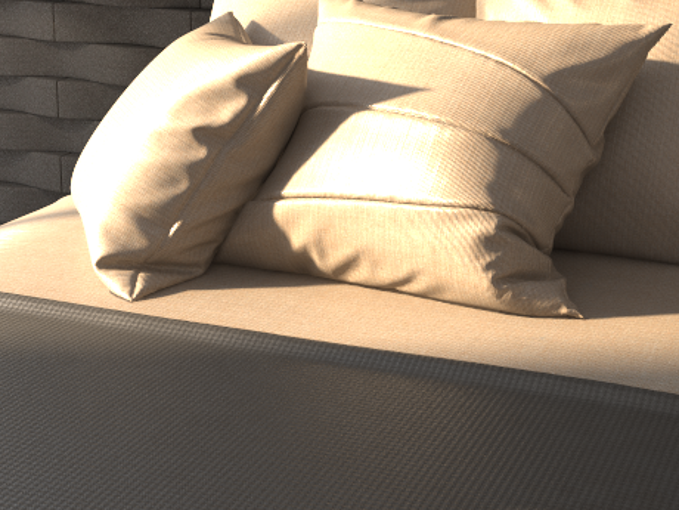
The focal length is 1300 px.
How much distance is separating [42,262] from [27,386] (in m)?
0.57

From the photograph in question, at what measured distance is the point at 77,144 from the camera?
3.44 m

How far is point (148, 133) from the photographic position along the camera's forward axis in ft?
6.58

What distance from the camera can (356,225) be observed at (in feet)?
6.32

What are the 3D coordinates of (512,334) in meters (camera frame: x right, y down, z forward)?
(0.24, 0.11, 1.79)

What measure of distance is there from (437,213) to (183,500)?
67 cm

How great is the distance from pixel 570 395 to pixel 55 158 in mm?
2190

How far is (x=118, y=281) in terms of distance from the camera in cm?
197

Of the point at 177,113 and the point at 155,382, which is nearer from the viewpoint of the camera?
the point at 155,382

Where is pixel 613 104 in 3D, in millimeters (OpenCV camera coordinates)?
(424, -233, 1979)

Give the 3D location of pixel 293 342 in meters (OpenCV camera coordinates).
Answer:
(-0.06, 0.11, 1.69)

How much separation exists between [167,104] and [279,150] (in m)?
0.19

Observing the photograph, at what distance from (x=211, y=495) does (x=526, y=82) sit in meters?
0.87

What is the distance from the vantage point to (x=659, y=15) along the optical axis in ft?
6.94

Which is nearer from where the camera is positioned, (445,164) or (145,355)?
(145,355)

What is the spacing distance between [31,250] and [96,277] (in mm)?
212

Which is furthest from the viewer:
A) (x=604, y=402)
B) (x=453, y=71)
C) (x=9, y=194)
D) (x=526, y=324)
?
(x=9, y=194)

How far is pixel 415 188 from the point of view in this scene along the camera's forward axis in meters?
1.88

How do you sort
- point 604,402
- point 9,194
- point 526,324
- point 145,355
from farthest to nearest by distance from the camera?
point 9,194 → point 526,324 → point 145,355 → point 604,402

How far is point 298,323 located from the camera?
1854 millimetres

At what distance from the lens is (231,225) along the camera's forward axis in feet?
6.81

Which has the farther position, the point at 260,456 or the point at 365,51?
the point at 365,51

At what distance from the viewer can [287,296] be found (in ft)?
6.44
